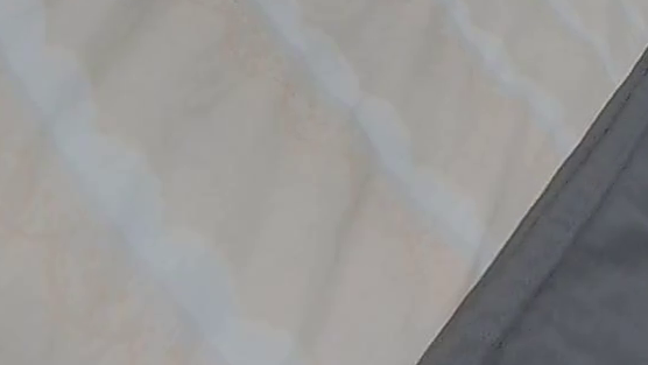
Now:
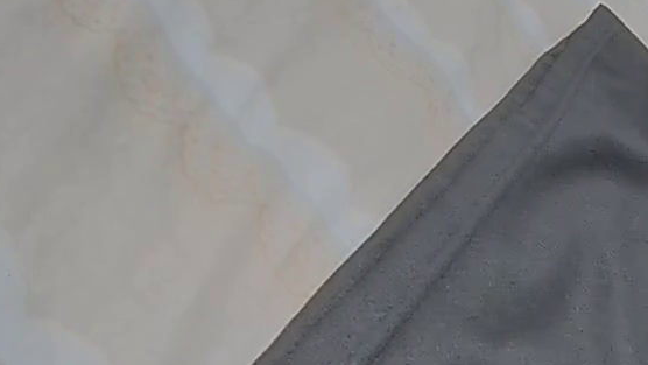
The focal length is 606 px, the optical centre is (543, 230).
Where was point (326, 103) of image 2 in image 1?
[540, 64]
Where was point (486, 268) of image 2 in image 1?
[640, 175]
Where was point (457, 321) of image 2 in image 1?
[629, 203]
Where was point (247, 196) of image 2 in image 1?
[512, 113]
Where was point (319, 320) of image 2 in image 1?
[561, 187]
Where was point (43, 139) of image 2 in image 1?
[404, 65]
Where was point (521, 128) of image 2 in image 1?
[647, 92]
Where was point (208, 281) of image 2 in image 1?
[502, 157]
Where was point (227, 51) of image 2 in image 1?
[483, 27]
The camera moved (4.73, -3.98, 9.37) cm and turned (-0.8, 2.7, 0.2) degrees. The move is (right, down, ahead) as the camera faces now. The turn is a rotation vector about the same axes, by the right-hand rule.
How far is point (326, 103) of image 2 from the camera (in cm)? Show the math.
Match in image 1: (540, 64)
Lens distortion: too large to triangulate
Depth ≈ 16.4 cm
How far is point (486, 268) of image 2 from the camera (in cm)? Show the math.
Match in image 1: (640, 175)
Lens distortion: small
Corrected for the turn = (640, 175) rotated by (0.8, -2.7, -0.2) degrees = (611, 167)
Disparity in x = 611 − 486 = 125 px
Pixels from centre = 611 − 543 = 68 px
Depth = (focal length × move right − pixels from centre × move ahead) / disparity = (606 × 4.73 − 68 × 9.37) / 125 = (2866.38 − 637.16) / 125 = 2229.22 / 125 = 17.8 cm
